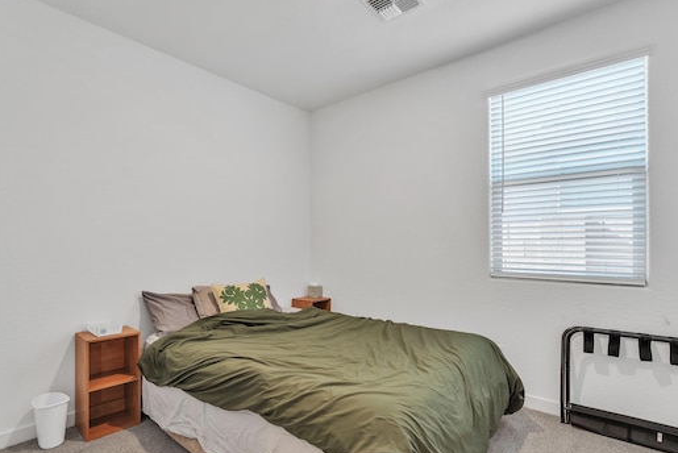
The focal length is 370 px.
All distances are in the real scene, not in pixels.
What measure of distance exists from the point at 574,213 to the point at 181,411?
2.96 m

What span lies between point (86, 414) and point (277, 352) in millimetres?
1290

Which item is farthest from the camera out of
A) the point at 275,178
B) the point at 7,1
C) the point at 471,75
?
the point at 275,178

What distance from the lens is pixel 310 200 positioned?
4.41m

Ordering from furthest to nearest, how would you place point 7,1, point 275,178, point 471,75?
point 275,178
point 471,75
point 7,1

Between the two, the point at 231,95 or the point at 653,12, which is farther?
the point at 231,95

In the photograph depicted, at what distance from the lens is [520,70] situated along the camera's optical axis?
3031mm

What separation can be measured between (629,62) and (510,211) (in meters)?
1.19

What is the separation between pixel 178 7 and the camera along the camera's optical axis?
8.12ft

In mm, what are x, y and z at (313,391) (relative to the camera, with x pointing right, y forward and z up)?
(-112, 1554, -718)

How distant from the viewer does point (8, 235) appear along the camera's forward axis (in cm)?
213

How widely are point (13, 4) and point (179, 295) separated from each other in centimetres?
221

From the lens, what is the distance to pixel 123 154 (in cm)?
273

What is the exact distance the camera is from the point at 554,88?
9.55 feet

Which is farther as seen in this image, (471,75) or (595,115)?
(471,75)

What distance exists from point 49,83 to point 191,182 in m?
1.18

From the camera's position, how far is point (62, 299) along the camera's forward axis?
2337 millimetres

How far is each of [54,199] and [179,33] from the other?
1519mm

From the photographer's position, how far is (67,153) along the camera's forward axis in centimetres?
243

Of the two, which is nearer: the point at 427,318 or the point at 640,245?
the point at 640,245

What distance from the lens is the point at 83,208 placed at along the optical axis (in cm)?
248

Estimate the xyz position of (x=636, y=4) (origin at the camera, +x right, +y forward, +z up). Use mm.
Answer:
(1913, 2610, 1428)

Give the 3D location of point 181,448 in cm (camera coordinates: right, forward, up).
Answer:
(-97, 211, -136)
